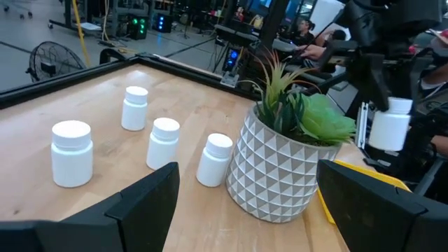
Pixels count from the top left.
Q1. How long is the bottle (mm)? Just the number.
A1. 76

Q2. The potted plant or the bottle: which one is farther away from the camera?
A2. bottle

